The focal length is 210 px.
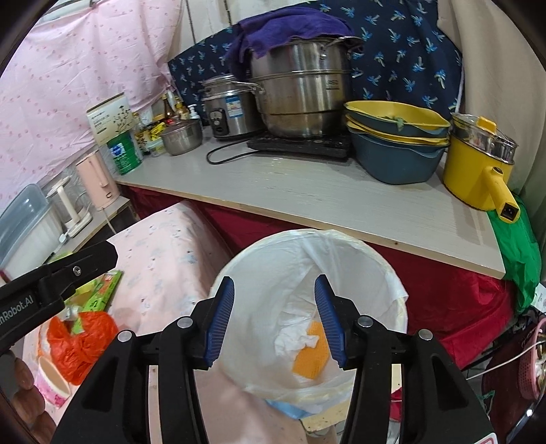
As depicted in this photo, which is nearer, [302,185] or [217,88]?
[302,185]

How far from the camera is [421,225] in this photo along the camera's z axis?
0.913ft

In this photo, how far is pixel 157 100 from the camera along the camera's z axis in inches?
38.34

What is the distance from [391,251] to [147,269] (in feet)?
1.378

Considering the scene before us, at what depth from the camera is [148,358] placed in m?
0.061

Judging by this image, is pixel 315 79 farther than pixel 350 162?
No

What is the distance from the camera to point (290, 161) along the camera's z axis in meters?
0.510

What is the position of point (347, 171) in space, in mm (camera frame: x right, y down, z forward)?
(161, -127, 434)

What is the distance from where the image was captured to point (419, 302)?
438 mm

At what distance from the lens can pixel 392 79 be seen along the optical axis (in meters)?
0.506

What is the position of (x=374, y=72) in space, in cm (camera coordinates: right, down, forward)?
(36.9, -57.8, 55.4)

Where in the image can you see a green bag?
(519, 253)

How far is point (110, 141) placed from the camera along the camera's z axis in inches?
26.43

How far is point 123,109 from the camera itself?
25.84 inches

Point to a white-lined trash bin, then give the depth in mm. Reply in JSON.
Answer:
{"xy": [392, 273], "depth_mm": 238}

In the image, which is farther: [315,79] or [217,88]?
[217,88]

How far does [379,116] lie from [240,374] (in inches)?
22.43

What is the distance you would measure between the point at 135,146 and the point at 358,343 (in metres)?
1.088

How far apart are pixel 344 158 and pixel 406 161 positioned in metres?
0.186
